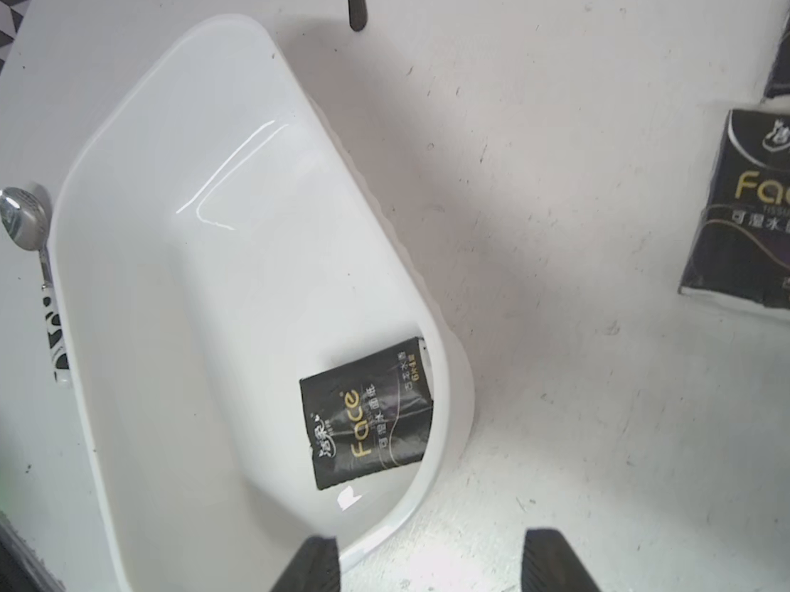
How far should the hand move laterally to line up with the zebra-handled spoon @ (24, 219)? In centimetres, please. Just the number. Use signs: + is right.
-28.2
From the fingertips, how far forward (along the gripper axis) is the zebra-handled spoon @ (24, 219)? In centimetres, please. Just the number.
27.3
